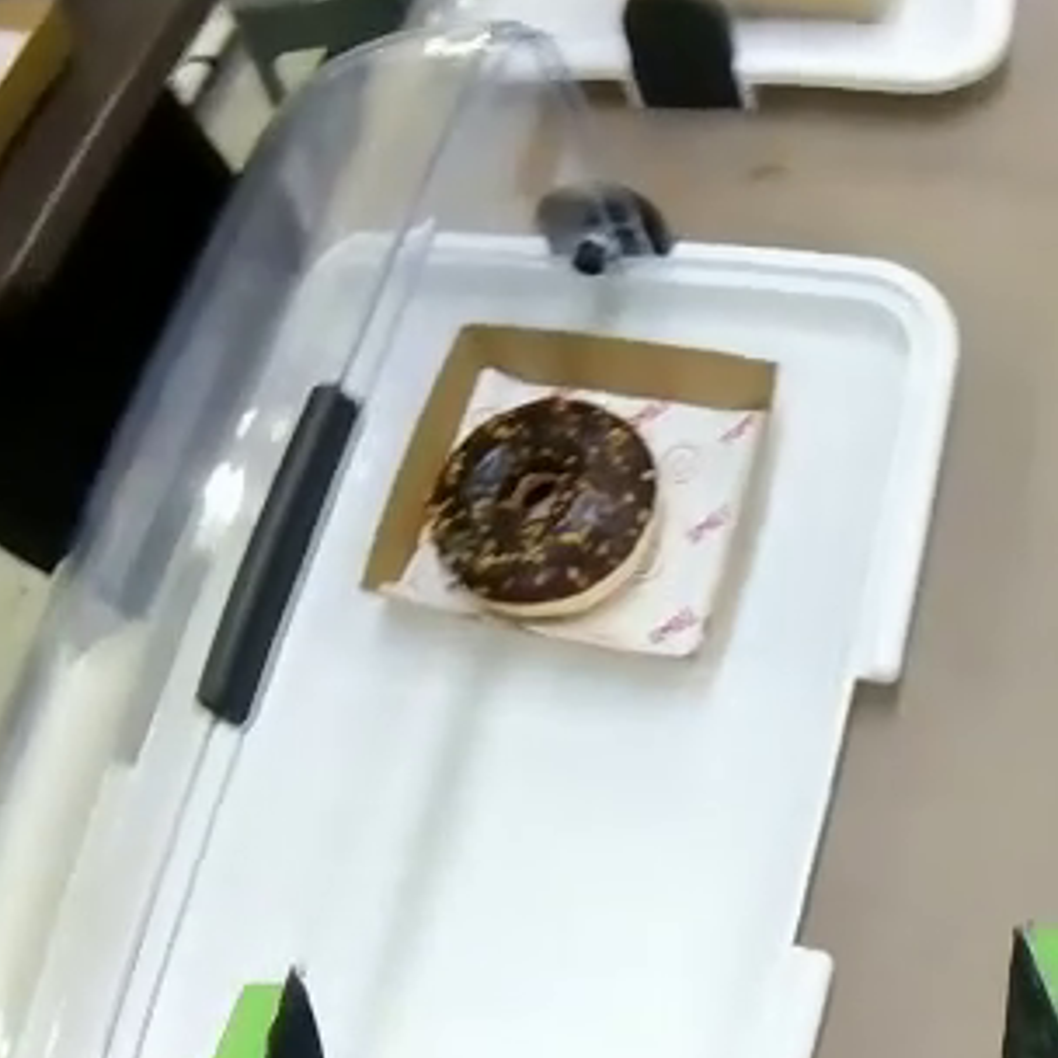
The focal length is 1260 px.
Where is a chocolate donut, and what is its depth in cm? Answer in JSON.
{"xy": [544, 495], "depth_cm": 48.9}
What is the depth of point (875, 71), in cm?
54.5
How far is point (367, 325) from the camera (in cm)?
34.4
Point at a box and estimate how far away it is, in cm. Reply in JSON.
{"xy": [12, 40], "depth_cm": 44.8}
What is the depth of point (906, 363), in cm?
49.5
